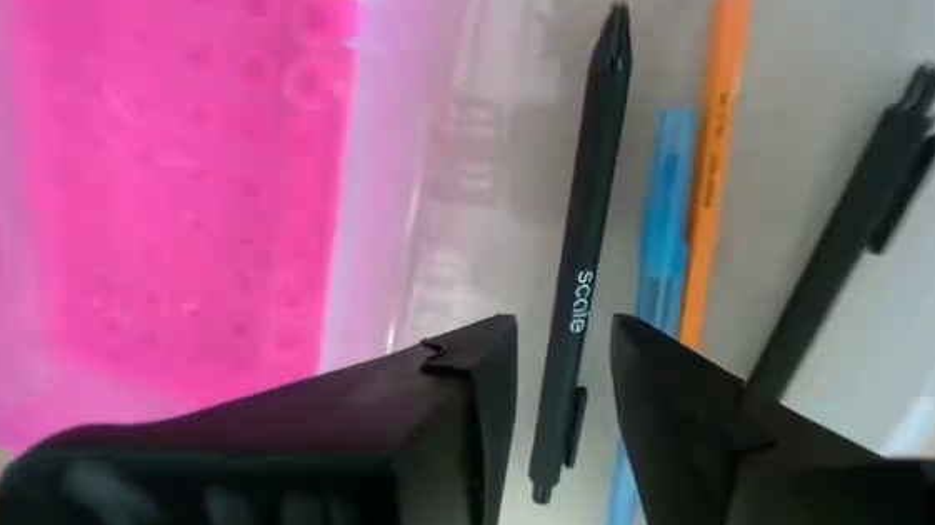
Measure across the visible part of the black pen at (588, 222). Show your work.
Actual size ≈ 14.1 cm
Opposite edges: (547, 501), (621, 3)
Size in the image = √((621 - 547)² + (501 - 3)²) = 503 px
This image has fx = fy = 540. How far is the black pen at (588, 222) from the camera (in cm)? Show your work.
Distance from the camera = focal length × actual size / size in the image = 540 × 14.1 / 503 = 15.1 cm
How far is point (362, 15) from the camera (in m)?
0.136
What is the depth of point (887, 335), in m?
0.141
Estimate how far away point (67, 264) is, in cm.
18.1
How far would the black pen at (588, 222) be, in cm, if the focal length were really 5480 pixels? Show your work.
Distance from the camera = focal length × actual size / size in the image = 5480 × 14.1 / 503 = 153.6 cm
